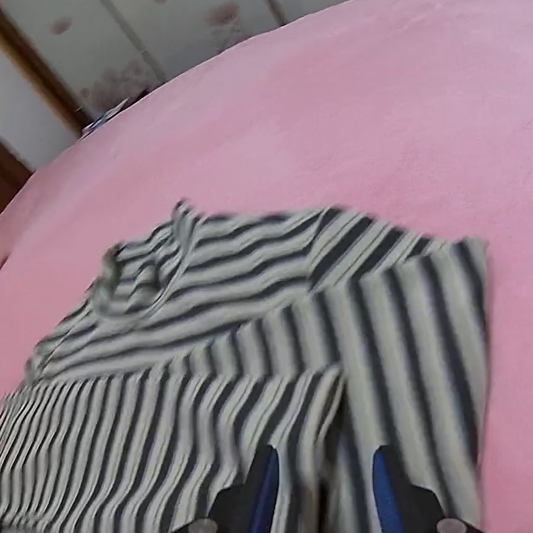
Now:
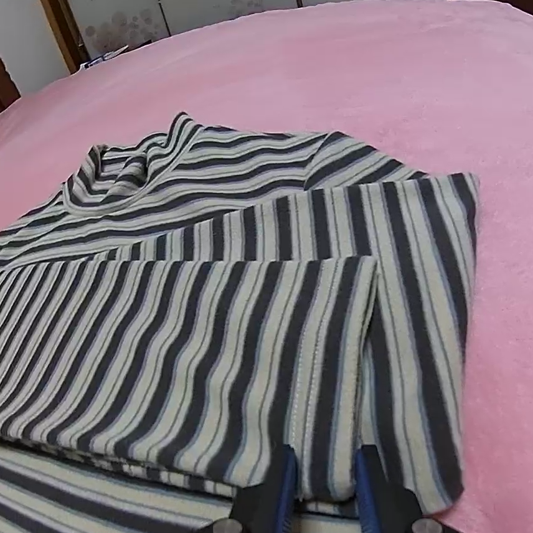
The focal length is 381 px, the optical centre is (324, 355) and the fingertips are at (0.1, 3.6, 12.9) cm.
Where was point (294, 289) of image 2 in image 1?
[298, 404]
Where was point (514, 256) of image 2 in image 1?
[531, 331]
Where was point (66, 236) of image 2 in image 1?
[103, 352]
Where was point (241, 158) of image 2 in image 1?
[243, 252]
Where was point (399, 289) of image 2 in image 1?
[409, 400]
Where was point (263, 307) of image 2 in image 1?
[274, 424]
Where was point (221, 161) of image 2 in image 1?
[226, 259]
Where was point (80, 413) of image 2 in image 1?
[137, 523]
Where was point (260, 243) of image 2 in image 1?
[275, 358]
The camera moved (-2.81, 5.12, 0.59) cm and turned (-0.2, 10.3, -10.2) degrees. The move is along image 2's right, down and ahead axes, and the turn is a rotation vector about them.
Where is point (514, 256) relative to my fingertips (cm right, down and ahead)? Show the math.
Same point in image 1: (531, 331)
Lens distortion: too large to triangulate
Depth ≈ 16.6 cm
Right of the camera ≈ 9.3 cm
Down from the camera ≈ -4.9 cm
From the fingertips = (right, down, depth) − fingertips = (9.3, -4.9, 16.6) − (0.1, 3.6, 12.9) = (9.2, -8.5, 3.7) cm
Between the fingers? no
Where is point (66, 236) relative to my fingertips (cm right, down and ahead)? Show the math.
Same point in image 1: (103, 352)
Lens distortion: too large to triangulate
Depth ≈ 23.5 cm
Right of the camera ≈ -20.0 cm
Down from the camera ≈ -9.2 cm
From the fingertips = (right, down, depth) − fingertips = (-20.0, -9.2, 23.5) − (0.1, 3.6, 12.9) = (-20.1, -12.8, 10.6) cm
Between the fingers? no
